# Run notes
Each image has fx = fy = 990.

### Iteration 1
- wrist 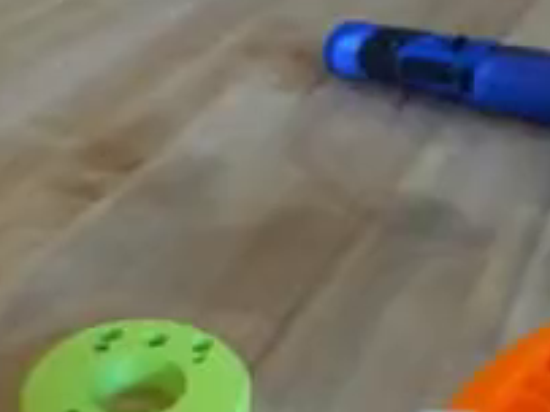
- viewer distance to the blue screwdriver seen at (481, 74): 64.9 centimeters
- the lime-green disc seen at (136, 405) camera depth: 40.5 centimeters

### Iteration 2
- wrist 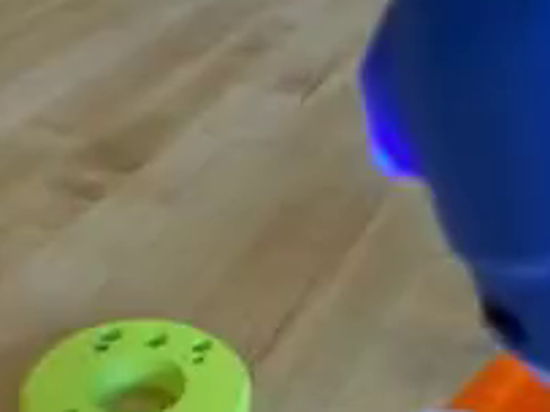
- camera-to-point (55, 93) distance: 66.4 centimeters
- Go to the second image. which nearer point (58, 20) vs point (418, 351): Point (418, 351)
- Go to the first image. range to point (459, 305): 48.0 centimeters
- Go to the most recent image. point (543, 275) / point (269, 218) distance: 45.4 centimeters
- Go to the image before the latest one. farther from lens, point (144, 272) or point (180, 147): Point (180, 147)
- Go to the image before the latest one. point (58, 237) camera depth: 51.9 centimeters
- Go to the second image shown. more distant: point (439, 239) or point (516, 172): Point (439, 239)
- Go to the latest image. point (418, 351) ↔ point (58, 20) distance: 44.5 centimeters
